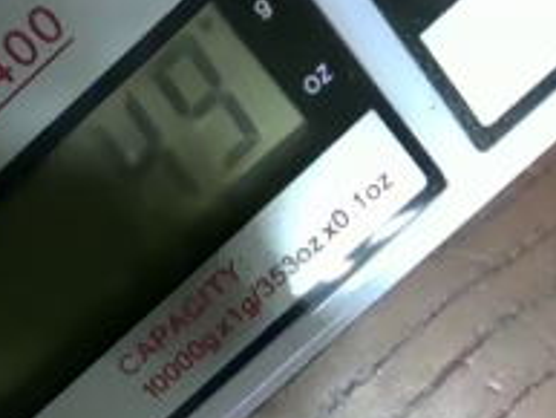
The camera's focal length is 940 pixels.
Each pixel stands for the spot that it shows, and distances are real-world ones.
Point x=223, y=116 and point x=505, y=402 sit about 0.066m from each other.
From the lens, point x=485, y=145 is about 0.122m away.
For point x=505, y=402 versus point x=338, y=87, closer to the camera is point x=338, y=87.
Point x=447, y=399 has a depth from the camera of 0.143m.
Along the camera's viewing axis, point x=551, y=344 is 0.146m out.
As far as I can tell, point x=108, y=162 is 0.106m from the camera.
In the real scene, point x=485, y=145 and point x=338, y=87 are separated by 0.021m, point to point.
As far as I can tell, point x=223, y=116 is 0.110m from the camera.
